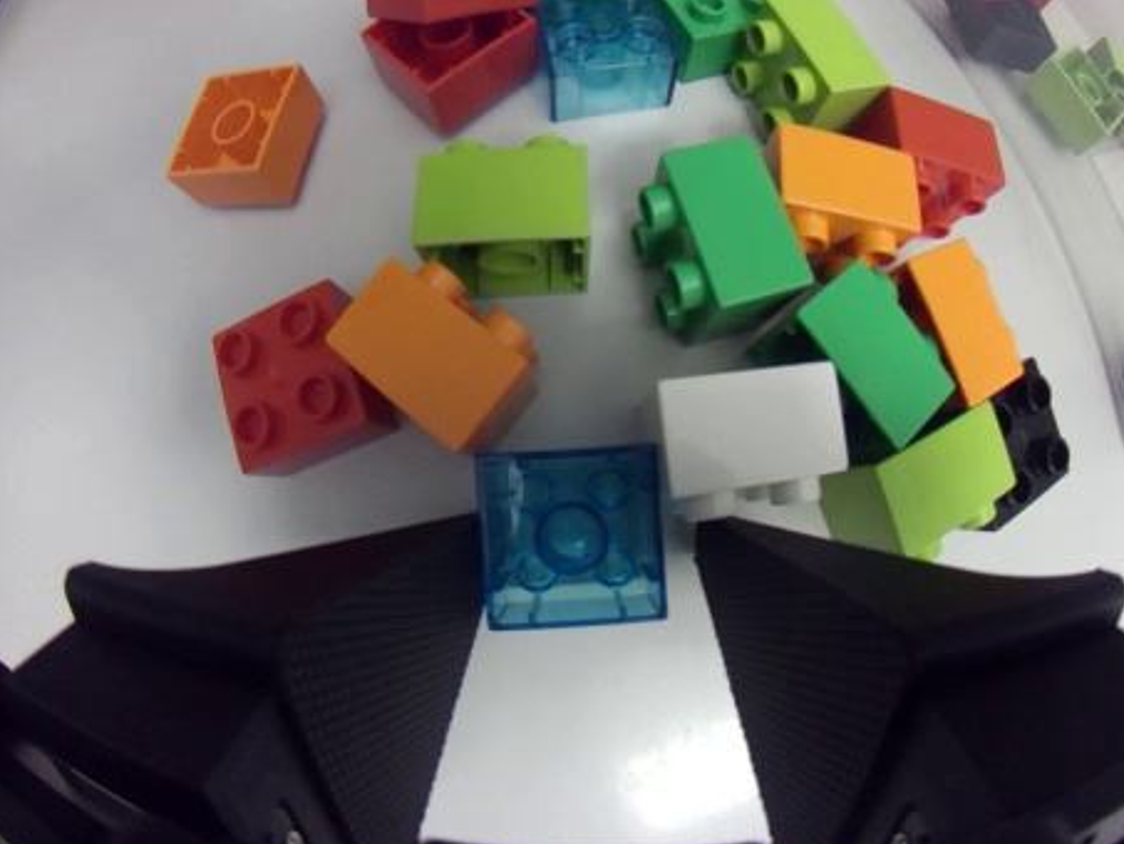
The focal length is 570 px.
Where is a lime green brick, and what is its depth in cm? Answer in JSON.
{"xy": [504, 194], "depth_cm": 9.4}
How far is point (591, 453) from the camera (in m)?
0.096
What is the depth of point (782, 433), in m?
0.090
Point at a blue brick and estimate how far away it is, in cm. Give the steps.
Location: (569, 502)
Edges: (484, 543), (659, 532)
Apparent span = sqrt((659 - 484)^2 + (543 - 532)^2) = 175 px
True span: about 3.1 cm
Distance from the camera = focal length * true span / apparent span = 570 * 3.1 / 175 = 10.1 cm
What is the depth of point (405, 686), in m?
0.073
